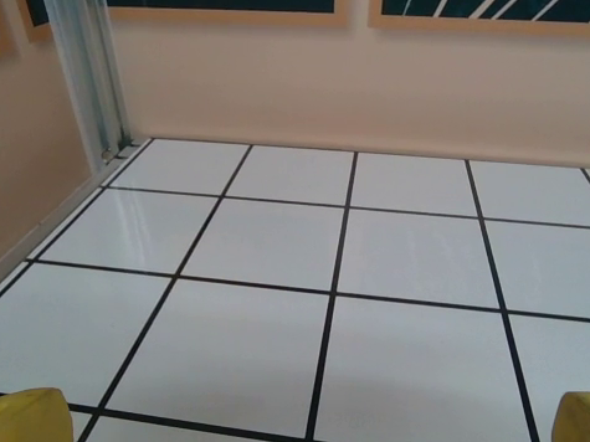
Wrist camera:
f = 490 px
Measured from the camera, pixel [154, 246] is 340 mm away.
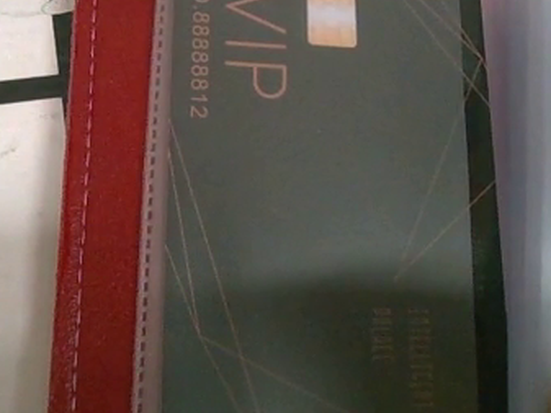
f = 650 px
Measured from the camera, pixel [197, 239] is 96 mm away.
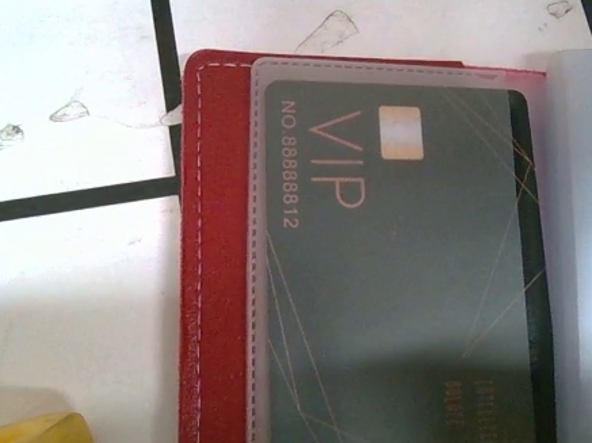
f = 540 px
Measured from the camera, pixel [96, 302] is 102 mm away.
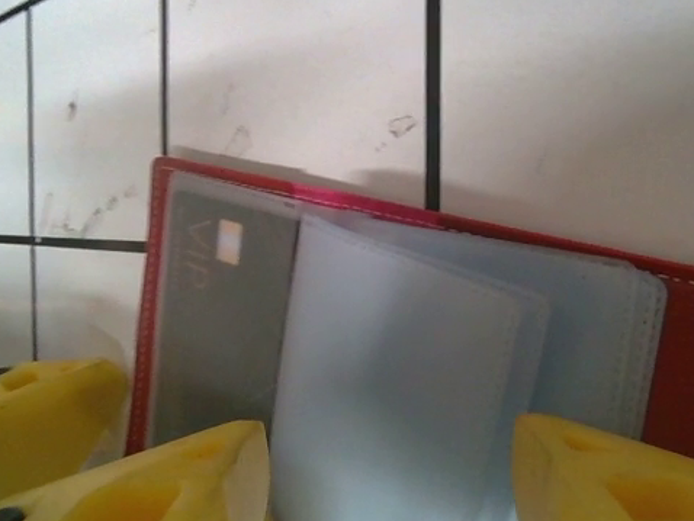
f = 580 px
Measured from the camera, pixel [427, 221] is 119 mm away.
